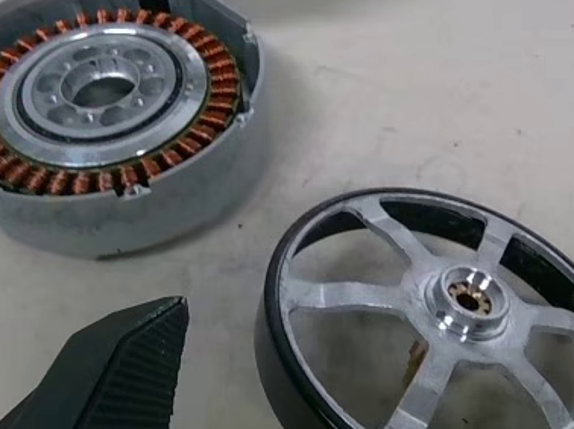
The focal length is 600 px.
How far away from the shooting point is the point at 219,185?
161 mm

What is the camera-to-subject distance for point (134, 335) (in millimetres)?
80

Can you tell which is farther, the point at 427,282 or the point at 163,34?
the point at 163,34

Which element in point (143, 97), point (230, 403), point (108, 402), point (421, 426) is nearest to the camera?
point (108, 402)

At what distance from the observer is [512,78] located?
0.206 m

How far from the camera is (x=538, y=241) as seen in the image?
14.9 cm

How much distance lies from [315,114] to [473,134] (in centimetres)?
5.1

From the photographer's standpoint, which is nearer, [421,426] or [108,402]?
[108,402]

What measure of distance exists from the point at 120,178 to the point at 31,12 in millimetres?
73

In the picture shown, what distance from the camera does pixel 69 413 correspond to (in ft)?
0.210

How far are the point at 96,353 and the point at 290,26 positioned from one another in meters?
0.171

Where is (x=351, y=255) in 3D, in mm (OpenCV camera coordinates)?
(18, 11, 163)

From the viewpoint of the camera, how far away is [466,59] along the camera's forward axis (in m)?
0.211

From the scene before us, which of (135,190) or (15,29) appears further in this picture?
(15,29)

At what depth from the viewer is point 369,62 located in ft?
0.690

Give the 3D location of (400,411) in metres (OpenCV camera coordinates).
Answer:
(0.021, 0.036, 0.107)

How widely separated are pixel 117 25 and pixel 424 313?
0.432ft

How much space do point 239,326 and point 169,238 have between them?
0.103ft

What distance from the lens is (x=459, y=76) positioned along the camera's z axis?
206 millimetres

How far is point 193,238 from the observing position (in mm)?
169

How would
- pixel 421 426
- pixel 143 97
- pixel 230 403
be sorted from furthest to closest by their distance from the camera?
pixel 143 97, pixel 230 403, pixel 421 426

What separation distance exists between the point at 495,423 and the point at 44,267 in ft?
0.404

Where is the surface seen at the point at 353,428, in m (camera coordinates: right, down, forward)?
(0.012, 0.038, 0.103)
